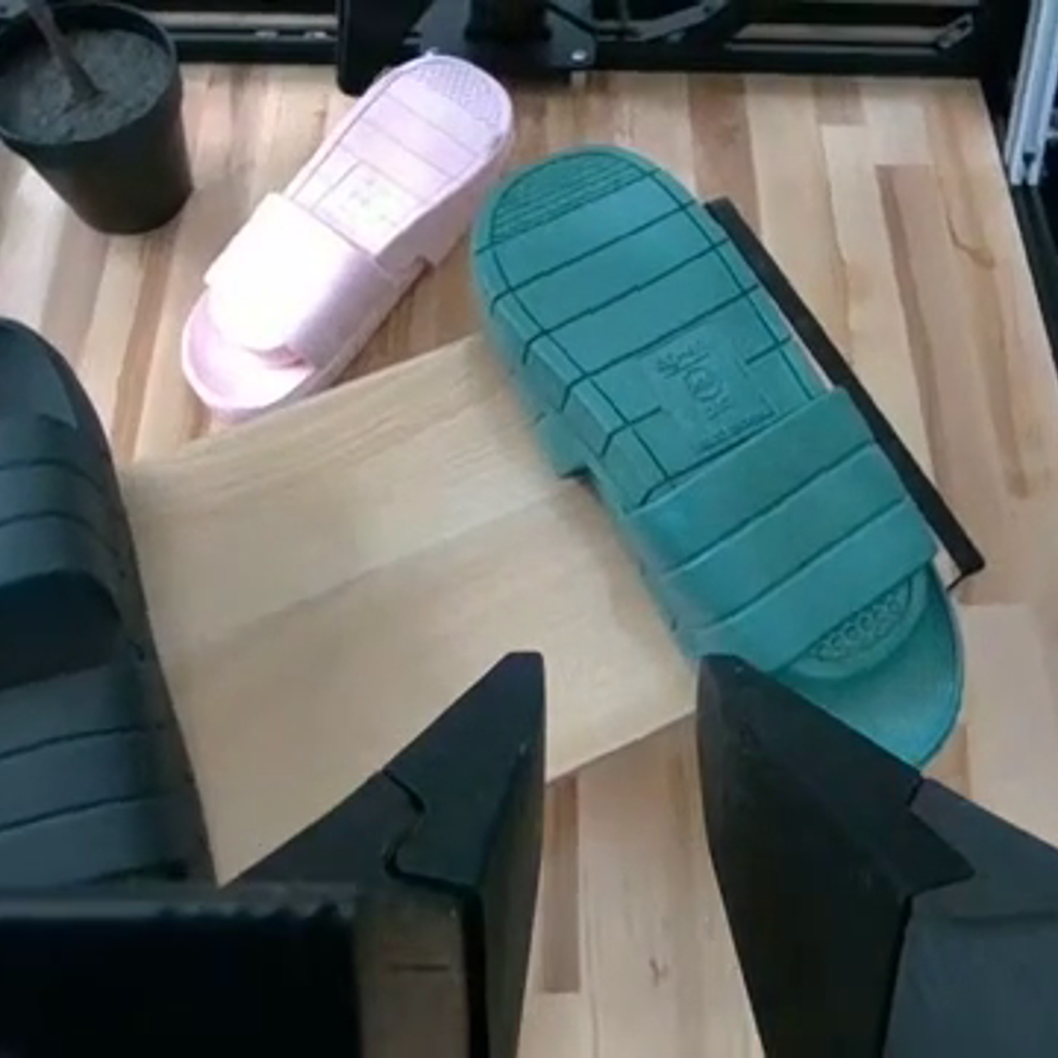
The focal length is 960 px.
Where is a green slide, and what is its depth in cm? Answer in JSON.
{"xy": [724, 451], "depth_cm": 35.2}
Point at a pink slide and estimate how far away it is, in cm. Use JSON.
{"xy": [362, 221], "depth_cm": 56.7}
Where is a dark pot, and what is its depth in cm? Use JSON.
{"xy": [116, 166], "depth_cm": 57.4}
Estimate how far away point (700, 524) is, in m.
0.340
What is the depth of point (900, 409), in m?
0.605
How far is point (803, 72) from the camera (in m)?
0.721
